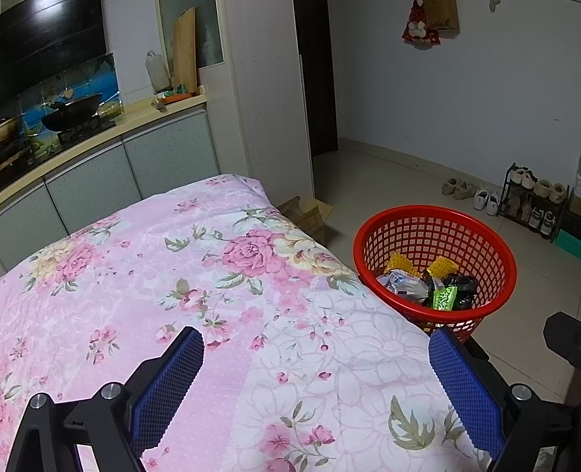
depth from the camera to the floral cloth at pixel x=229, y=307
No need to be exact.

28 cm.

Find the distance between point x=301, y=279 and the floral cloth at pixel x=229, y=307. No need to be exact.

8 cm.

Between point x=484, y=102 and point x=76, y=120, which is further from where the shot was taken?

Point x=484, y=102.

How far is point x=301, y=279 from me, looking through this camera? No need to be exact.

29 cm.

